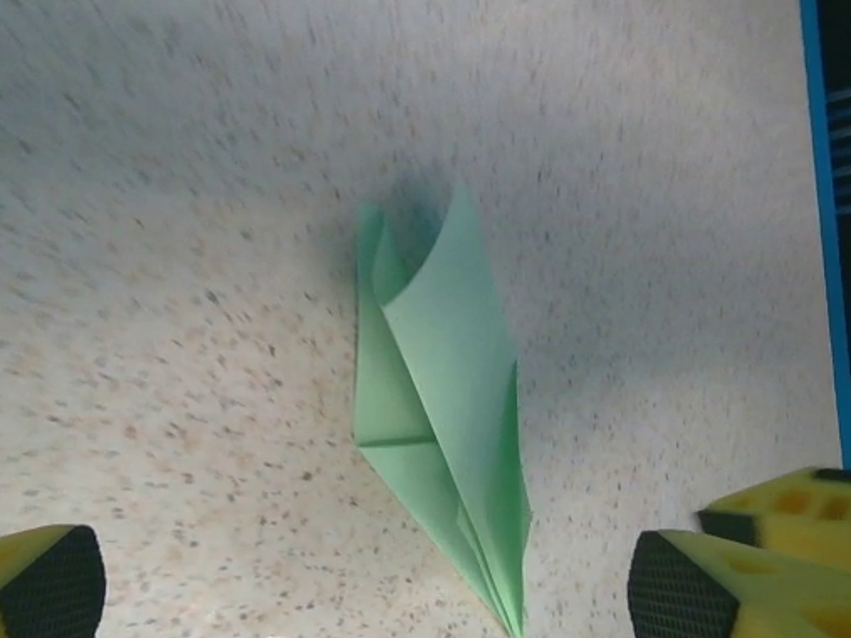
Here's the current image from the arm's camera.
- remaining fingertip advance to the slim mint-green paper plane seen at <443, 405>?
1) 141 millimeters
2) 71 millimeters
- 1) 141 millimeters
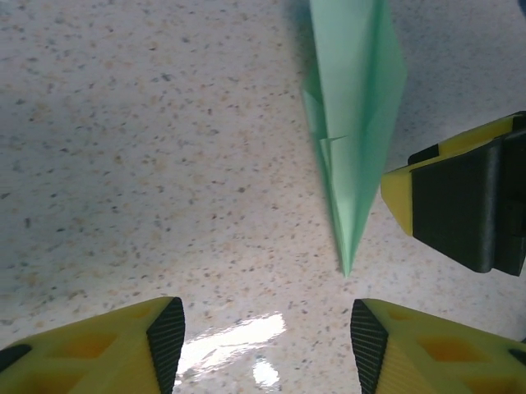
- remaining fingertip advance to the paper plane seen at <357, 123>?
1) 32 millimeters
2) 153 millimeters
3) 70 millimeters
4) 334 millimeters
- 2) 153 millimeters
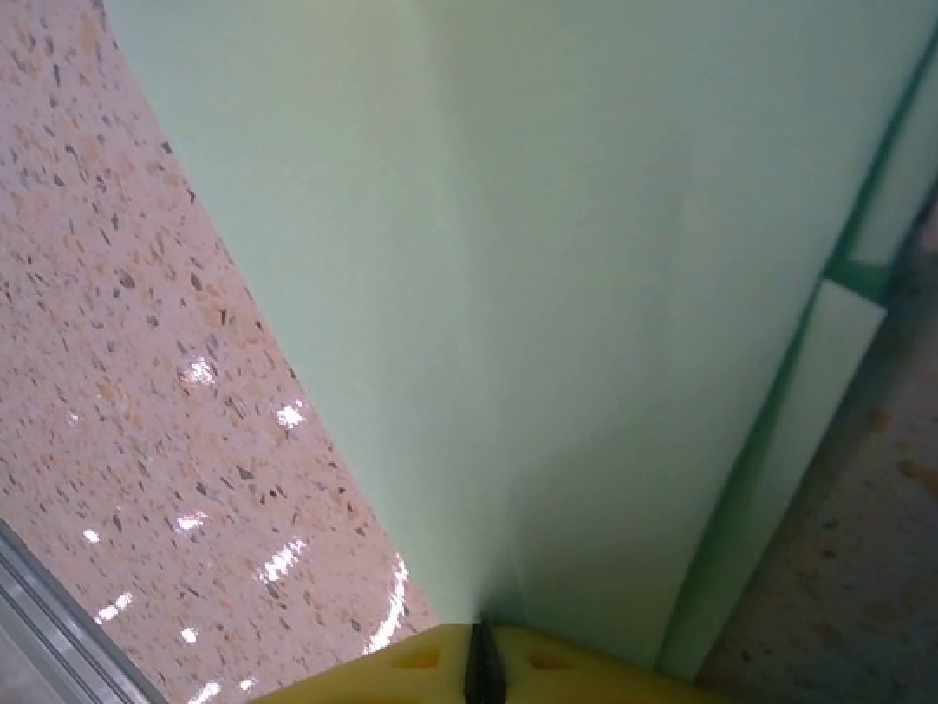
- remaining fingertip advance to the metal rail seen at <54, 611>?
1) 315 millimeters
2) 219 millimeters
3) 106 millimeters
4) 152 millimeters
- 3) 106 millimeters
